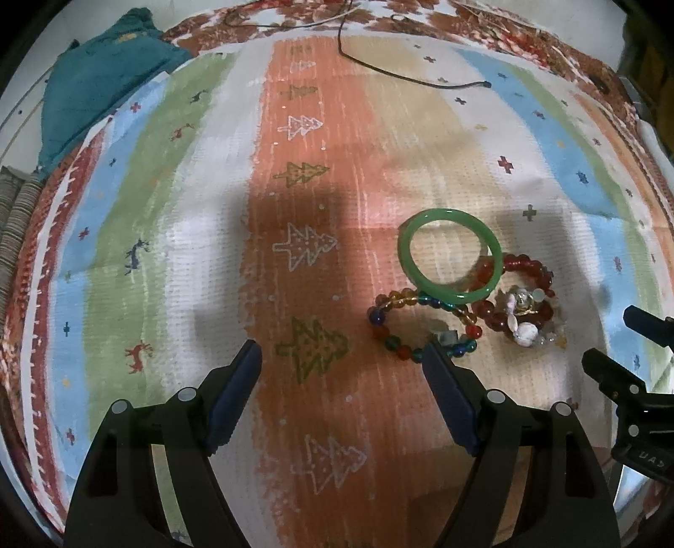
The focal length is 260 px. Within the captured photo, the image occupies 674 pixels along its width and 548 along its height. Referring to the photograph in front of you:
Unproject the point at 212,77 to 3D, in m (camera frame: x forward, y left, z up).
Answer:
(0.256, 0.188, 0.290)

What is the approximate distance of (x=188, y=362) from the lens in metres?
0.14

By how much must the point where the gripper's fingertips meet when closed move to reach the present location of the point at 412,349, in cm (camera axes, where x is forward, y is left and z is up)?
(1.7, -4.3, -0.8)

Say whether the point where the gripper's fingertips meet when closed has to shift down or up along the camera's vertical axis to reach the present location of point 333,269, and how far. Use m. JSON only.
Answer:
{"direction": "up", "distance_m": 0.040}

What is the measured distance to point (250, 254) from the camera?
6.46 inches

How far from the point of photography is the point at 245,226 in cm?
17.0

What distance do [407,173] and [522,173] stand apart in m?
0.13

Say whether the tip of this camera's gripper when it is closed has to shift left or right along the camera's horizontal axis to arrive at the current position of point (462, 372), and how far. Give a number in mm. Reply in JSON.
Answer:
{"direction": "right", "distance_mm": 45}

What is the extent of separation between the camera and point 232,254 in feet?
0.54

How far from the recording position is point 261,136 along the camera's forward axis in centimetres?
20.4

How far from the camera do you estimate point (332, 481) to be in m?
0.11

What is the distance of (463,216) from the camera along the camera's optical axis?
0.17 m

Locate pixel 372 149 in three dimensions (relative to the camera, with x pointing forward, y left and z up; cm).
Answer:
(19.8, -2.6, 10.9)

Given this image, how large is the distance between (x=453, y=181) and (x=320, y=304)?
0.14 meters

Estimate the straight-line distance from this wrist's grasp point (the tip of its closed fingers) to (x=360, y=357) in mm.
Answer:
21

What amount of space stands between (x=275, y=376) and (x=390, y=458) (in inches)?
3.28

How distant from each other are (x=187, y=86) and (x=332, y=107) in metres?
0.25

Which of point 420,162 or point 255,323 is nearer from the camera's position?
point 255,323

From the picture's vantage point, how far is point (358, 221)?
6.87 inches

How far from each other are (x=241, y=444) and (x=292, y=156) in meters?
0.21

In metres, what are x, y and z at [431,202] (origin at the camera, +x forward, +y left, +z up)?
(0.180, -0.068, 0.057)

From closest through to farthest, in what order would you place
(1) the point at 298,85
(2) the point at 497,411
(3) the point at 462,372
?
(2) the point at 497,411
(3) the point at 462,372
(1) the point at 298,85

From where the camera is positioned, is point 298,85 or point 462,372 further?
point 298,85

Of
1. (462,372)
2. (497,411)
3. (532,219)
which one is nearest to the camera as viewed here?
(497,411)

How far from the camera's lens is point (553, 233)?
0.17 meters

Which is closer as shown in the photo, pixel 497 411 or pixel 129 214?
pixel 497 411

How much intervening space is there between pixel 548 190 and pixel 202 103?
0.40 metres
